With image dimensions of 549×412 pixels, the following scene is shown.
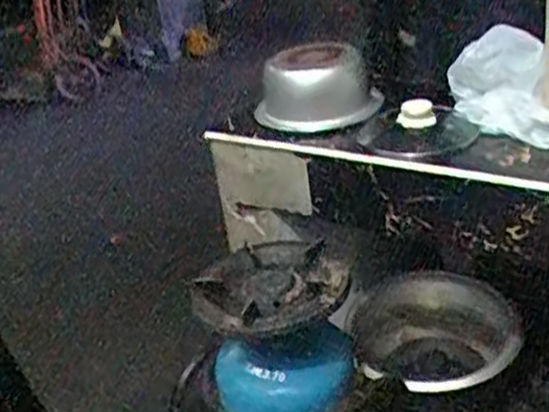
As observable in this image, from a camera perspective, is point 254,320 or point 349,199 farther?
point 349,199

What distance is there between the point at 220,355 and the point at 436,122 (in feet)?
1.584

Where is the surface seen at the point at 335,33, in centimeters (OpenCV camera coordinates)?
(11.1, -31.4, 131.3)

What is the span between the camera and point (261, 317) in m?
0.955

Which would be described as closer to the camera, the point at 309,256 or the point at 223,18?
the point at 309,256

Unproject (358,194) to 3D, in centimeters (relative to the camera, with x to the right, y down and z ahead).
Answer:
(13.0, -1.7, 111.4)

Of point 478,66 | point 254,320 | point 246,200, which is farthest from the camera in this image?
point 246,200

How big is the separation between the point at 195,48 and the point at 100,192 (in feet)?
1.006

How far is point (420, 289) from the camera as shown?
1.553m

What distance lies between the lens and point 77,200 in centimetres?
124.6

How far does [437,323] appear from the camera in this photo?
1561 millimetres

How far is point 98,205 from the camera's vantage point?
1262 mm

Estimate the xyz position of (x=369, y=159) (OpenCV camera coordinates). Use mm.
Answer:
(145, -71, 1100)

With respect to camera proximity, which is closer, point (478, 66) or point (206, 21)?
point (478, 66)

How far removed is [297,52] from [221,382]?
24.18 inches

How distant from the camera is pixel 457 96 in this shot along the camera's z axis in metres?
1.120

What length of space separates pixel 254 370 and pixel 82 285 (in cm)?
39.3

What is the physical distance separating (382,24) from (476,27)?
423 millimetres

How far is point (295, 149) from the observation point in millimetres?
1152

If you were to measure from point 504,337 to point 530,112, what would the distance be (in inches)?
22.93

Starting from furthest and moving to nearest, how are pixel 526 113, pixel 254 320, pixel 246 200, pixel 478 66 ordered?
pixel 246 200 → pixel 478 66 → pixel 526 113 → pixel 254 320

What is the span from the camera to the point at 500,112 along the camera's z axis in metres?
1.080

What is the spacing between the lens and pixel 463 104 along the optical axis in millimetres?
1120
